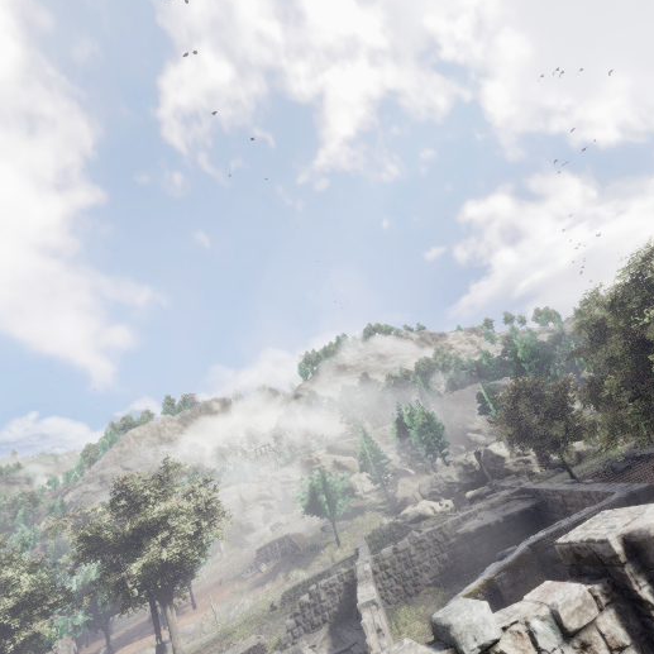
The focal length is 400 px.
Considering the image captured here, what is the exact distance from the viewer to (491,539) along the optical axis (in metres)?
20.3

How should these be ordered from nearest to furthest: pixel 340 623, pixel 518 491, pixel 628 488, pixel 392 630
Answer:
1. pixel 628 488
2. pixel 392 630
3. pixel 340 623
4. pixel 518 491

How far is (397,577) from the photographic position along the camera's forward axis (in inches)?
786

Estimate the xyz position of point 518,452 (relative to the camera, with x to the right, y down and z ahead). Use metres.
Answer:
(21.11, 14.08, 43.44)

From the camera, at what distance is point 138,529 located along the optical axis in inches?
924

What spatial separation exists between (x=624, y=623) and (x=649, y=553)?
3.36ft

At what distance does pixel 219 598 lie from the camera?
49.8m

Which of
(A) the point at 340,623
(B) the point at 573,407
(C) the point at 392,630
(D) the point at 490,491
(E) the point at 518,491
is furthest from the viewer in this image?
(B) the point at 573,407

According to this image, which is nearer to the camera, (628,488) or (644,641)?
(644,641)

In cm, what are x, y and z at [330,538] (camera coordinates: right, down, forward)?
(63, 2750, 5158)

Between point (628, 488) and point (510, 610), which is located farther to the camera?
point (628, 488)

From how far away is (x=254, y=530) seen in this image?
77.8 m

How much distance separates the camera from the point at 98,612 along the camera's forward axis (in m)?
47.2

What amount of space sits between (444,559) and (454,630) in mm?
17561

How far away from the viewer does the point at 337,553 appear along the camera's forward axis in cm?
4392

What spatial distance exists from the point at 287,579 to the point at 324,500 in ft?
30.2

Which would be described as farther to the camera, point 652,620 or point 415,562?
point 415,562

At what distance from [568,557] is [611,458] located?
27.6m

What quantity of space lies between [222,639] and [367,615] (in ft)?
52.9

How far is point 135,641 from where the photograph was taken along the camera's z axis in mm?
47730

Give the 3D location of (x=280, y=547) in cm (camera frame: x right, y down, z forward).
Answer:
(-670, 3277, 5931)

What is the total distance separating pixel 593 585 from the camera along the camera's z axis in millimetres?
5686

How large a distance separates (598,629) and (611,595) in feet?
1.71
